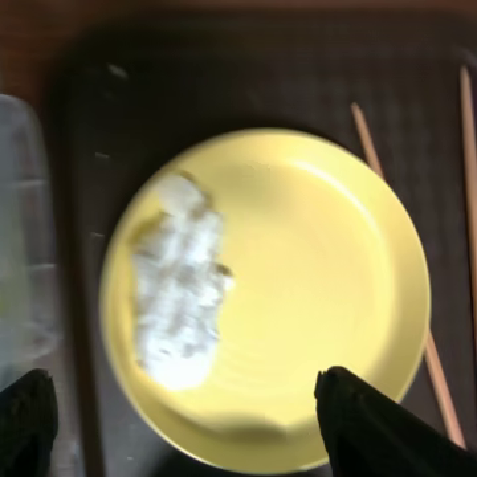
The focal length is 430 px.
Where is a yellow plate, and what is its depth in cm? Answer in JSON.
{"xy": [326, 306], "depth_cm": 25.2}
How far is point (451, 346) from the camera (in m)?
0.268
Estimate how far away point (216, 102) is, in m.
0.247
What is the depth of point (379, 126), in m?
0.262
